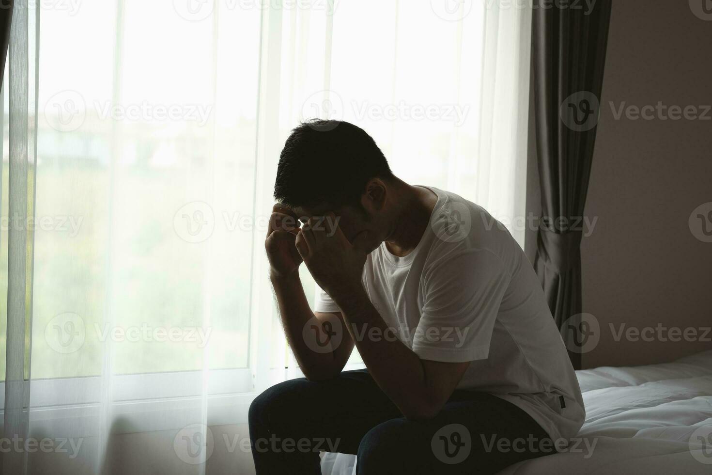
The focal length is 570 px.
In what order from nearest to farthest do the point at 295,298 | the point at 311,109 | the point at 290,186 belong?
the point at 290,186, the point at 295,298, the point at 311,109

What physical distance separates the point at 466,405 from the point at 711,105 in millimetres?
2372

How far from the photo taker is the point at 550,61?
233 centimetres

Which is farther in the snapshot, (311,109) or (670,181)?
(670,181)

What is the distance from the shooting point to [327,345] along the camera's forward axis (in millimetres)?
1352

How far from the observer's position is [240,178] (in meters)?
1.93

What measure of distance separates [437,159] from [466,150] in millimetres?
147

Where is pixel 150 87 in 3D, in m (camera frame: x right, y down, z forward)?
(-0.66, -0.48, 1.83)

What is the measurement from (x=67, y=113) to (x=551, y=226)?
1829 millimetres

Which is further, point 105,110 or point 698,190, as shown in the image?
point 698,190

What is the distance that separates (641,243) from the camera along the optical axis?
266cm

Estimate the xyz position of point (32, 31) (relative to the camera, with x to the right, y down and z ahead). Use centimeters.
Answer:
(-96, -61, 169)

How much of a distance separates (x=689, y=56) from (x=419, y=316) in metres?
2.23

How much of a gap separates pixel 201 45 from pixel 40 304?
958 mm

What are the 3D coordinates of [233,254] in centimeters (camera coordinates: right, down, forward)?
(-42, 6, 193)

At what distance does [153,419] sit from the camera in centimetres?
186

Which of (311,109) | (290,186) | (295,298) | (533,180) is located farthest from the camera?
(533,180)

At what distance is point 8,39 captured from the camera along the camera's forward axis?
5.33 feet

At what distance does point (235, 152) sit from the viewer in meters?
1.91

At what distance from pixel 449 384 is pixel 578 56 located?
1795mm

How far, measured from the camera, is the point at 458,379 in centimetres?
108

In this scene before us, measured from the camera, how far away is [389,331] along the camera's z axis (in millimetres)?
1087

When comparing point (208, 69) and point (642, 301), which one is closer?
point (208, 69)
